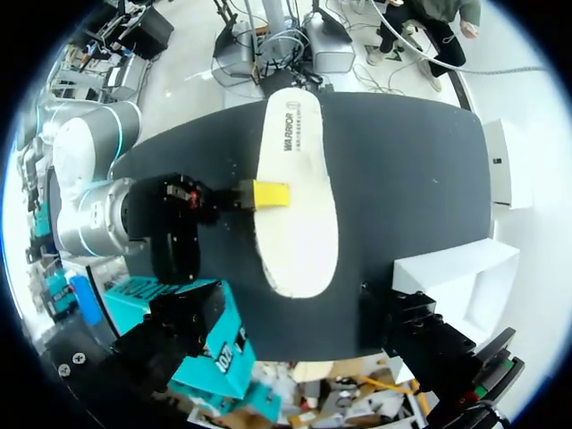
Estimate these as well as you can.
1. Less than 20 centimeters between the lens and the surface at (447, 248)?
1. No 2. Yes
1. No
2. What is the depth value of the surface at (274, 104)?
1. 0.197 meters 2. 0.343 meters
1. 0.197 meters
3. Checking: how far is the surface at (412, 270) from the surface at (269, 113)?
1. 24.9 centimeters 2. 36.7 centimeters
2. 36.7 centimeters
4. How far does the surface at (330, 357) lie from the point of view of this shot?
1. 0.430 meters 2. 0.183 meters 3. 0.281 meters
1. 0.430 meters
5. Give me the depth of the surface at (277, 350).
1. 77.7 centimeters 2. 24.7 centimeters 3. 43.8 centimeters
3. 43.8 centimeters
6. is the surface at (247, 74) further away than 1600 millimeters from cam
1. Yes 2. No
2. No
